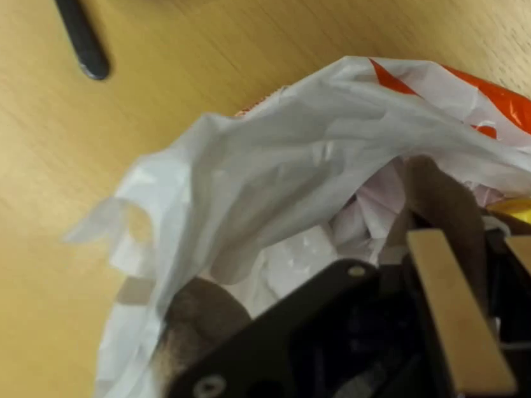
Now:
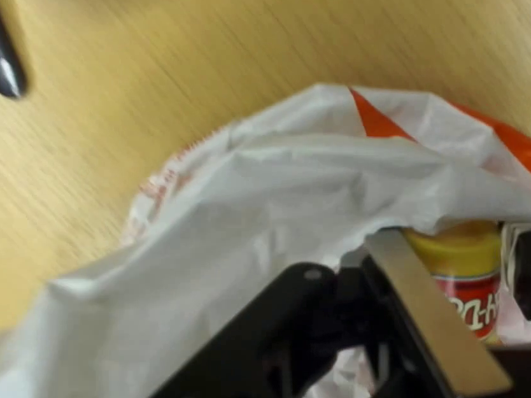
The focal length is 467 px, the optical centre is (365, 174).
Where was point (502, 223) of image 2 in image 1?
moved
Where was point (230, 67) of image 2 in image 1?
[272, 47]
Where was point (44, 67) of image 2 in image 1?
[123, 55]
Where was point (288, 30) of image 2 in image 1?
[316, 16]
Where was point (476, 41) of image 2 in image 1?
[462, 17]
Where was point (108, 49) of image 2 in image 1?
[174, 37]
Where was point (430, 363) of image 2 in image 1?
on the gripper
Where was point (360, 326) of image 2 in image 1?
on the gripper
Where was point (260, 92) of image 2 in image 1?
[297, 66]
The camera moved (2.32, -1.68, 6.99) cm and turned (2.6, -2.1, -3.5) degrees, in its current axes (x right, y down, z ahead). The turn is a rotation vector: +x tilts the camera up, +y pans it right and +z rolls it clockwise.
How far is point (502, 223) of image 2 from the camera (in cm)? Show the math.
Match in image 1: it moved, so can't triangulate
Depth by eye: about 16.0 cm
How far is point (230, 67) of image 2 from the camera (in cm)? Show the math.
Match in image 1: (272, 47)
Lens distortion: small
Without the rotation = (272, 47) rotated by (-2.6, 2.1, 3.5) degrees = (298, 65)
Shift in x = 298 - 230 = 68 px
Pixels from centre = 298 - 365 = -67 px
Depth = (focal length * move right - pixels from centre * move ahead) / shift = (467 * 2.32 - (-67) * 6.99) / 68 = (1083.44 - (-468.33)) / 68 = 1551.77 / 68 = 22.8 cm
